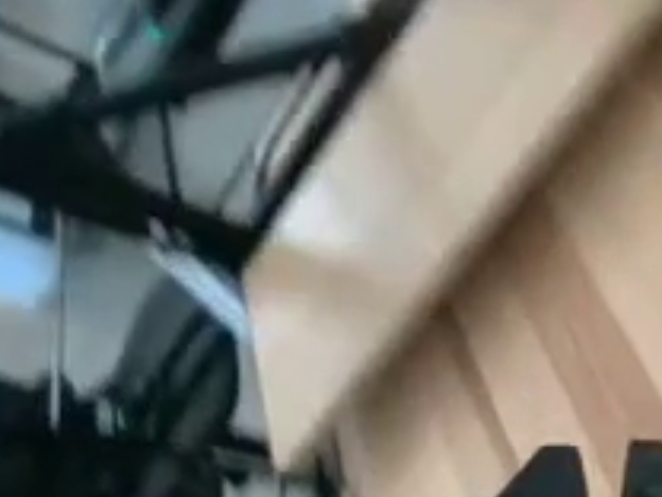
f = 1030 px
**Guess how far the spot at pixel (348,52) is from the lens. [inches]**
About 31.1 inches.

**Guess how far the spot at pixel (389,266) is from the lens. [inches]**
About 23.9 inches.

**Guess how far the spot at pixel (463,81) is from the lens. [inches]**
About 23.9 inches.

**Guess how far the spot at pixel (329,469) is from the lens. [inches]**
About 26.5 inches.

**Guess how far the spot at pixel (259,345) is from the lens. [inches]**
About 28.4 inches.

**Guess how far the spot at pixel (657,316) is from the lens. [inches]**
About 18.3 inches.

